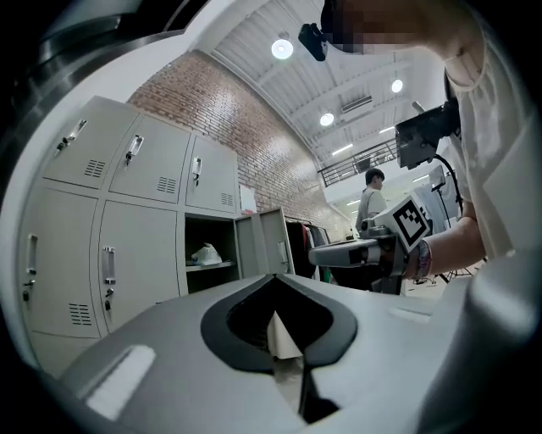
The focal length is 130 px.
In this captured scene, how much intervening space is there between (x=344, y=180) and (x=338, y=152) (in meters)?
1.91

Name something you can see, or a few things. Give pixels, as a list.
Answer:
- person [372, 198]

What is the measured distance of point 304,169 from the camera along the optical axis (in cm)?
364.3

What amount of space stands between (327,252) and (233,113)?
7.659 ft

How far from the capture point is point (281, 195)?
79.97 inches

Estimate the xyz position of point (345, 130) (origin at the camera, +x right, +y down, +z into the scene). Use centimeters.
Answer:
(331.7, -379.6, 466.6)

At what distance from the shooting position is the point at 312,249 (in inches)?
7.21

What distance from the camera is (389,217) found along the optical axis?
0.14 meters

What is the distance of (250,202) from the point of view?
138.8cm

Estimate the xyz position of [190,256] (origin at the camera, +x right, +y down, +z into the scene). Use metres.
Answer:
(-0.470, 0.242, 0.659)

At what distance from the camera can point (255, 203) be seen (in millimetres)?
1456

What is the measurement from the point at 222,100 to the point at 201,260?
229.3 cm

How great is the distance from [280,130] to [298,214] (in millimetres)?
2519

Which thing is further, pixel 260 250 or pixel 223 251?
pixel 223 251

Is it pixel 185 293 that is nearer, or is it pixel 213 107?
pixel 185 293

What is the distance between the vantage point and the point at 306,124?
14.611 feet

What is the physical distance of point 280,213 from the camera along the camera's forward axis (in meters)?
0.57

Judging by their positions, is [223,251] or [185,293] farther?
[223,251]
